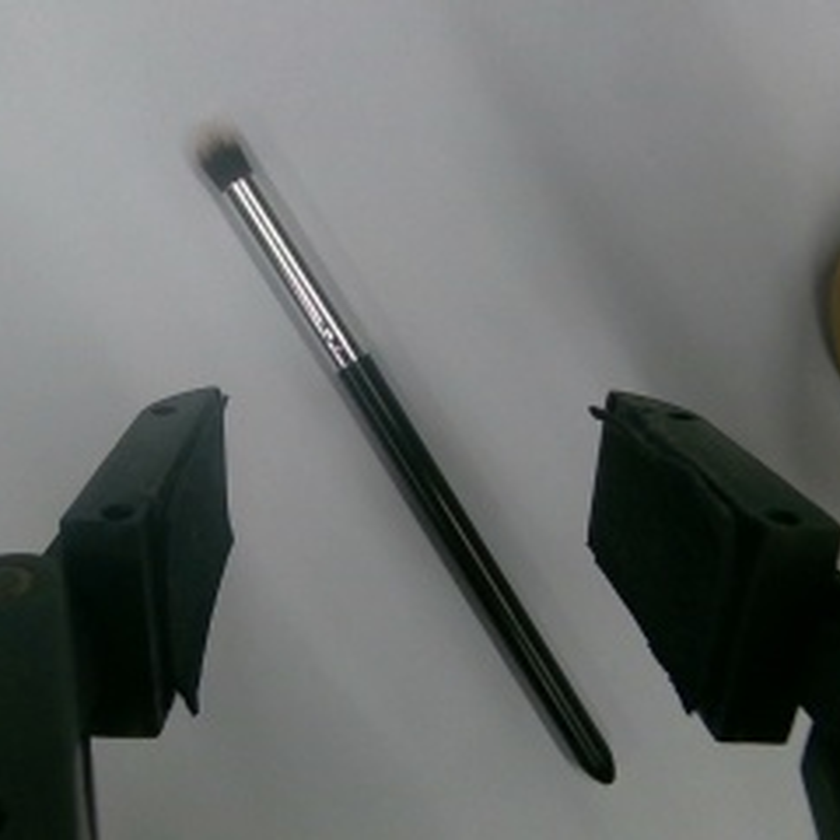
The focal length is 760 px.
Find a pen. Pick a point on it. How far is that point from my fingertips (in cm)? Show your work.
Where the fingertips would meet: at (405, 464), depth ~ 11.2 cm
Pen: at (218, 152), depth ~ 14.5 cm
Ahead = object depth - fingertip depth = 14.5 - 11.2 = 3.3 cm
Right of the fingertips ~ -3.3 cm
Down from the fingertips ~ -5.8 cm
Straight-line distance = sqrt(ahead**2 + right**2 + down**2) = sqrt(3.3**2 + (-3.3)**2 + (-5.8)**2) = 7.4 cm
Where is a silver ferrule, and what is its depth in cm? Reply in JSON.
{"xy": [302, 288], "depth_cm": 14.9}
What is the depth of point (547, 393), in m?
0.15
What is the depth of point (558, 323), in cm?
14.9
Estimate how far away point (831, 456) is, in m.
0.15
